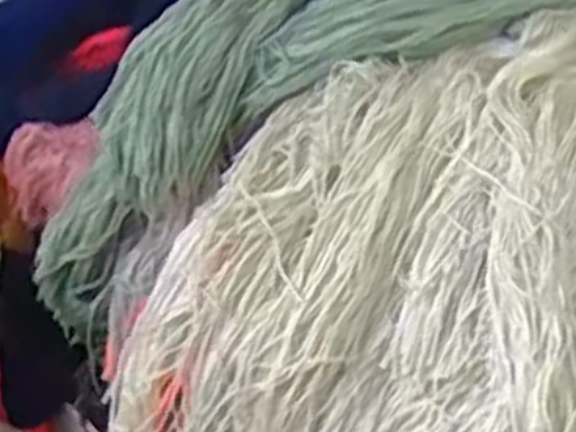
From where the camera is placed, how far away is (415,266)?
451 mm

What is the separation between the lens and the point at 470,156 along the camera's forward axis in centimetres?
45.6

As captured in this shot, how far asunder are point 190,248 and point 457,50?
0.518ft

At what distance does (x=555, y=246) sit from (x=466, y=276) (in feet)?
0.131

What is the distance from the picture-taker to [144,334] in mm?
496

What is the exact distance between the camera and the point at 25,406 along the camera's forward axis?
110.0 centimetres

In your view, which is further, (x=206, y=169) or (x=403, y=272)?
(x=206, y=169)

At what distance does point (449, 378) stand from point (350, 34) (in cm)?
16.9

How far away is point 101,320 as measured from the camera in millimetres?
558

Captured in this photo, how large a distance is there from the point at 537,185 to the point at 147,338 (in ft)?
0.636

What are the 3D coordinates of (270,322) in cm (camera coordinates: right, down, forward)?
(-0.8, 4.7, 46.3)

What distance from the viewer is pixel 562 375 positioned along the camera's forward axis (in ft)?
1.336

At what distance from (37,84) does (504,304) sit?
2.128 feet

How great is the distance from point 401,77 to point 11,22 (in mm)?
730

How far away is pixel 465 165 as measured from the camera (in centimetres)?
45.6

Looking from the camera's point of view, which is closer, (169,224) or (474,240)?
(474,240)

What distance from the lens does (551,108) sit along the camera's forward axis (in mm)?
453

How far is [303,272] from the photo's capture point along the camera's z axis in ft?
1.532

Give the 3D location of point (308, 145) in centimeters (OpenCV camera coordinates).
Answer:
(1.0, -3.3, 49.0)

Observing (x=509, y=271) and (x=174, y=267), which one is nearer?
(x=509, y=271)

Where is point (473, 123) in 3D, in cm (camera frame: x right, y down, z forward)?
(8.3, -4.1, 46.1)
